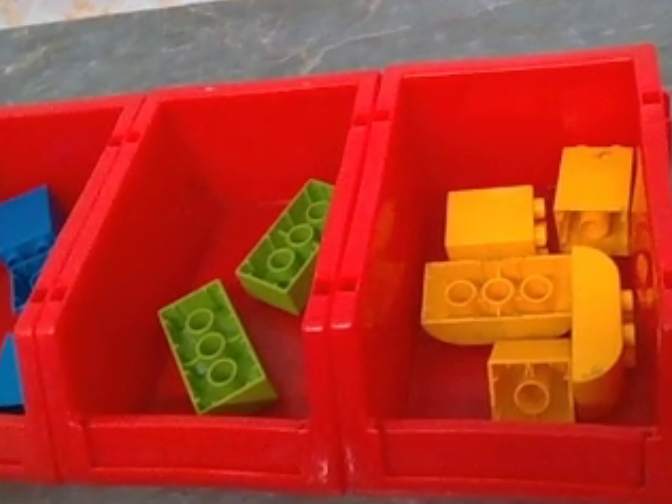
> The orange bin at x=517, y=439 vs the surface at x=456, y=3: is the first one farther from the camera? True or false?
False.
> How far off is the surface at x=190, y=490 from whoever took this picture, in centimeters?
Somewhere near 36.4 cm.
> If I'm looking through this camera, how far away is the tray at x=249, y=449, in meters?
The depth is 0.319 m.
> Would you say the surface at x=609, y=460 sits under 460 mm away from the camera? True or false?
True.
